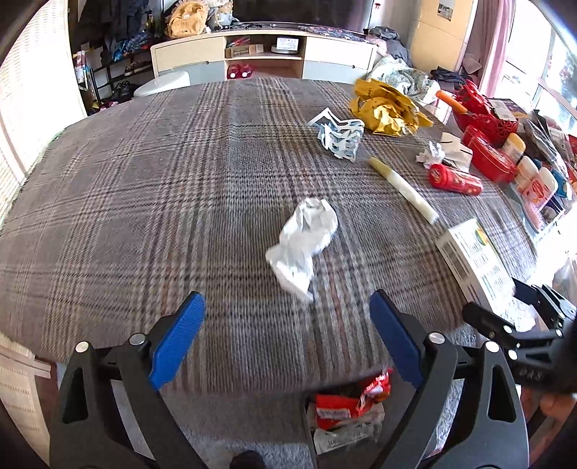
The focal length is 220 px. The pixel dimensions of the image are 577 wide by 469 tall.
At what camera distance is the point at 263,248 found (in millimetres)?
167

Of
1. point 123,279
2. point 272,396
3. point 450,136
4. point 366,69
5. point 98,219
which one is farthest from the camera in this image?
point 366,69

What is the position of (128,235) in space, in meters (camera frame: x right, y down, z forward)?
(-0.144, 0.003, 0.162)

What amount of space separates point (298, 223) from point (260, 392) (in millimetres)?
123

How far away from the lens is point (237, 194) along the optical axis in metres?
0.20

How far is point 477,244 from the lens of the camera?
156 millimetres

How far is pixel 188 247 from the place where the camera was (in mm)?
162

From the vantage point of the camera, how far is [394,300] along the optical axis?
14.9cm

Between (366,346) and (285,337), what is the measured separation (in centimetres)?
5.6

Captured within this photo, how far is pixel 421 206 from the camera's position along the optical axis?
0.20 meters

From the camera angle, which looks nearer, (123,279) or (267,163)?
(123,279)

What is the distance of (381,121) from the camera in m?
0.25

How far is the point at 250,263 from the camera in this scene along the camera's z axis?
15.9 centimetres

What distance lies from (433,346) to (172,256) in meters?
0.17

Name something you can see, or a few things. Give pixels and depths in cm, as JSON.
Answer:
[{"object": "crumpled white paper", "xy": [303, 241], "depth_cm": 15.7}, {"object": "plaid-covered table", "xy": [143, 180], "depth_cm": 20.2}]

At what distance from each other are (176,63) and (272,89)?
1.22 m

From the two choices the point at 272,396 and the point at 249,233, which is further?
the point at 249,233

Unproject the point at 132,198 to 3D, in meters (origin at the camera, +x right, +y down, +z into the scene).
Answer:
(-0.161, -0.035, 0.187)
